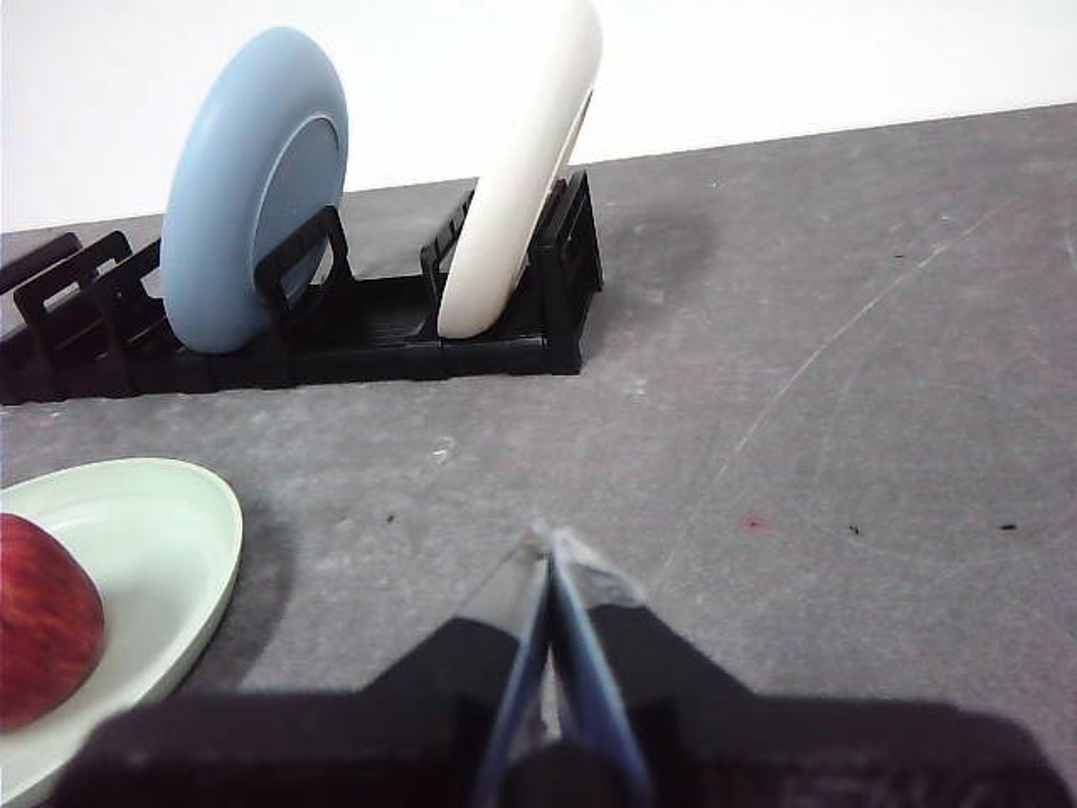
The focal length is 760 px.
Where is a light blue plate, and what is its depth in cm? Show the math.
Pixel: (263, 160)
Opposite edges: (179, 337), (322, 50)
Apparent size = sqrt((322 - 179)**2 + (337 - 50)**2) = 321 px
Real size ~ 18.0 cm
Distance from the camera = focal length * real size / apparent size = 760 * 18.0 / 321 = 42.6 cm
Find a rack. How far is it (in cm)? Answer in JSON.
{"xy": [106, 340], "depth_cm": 52.6}
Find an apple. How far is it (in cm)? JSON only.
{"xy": [51, 601], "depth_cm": 26.3}
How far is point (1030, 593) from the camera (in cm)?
25.3
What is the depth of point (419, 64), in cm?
74.0
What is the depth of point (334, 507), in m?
0.361
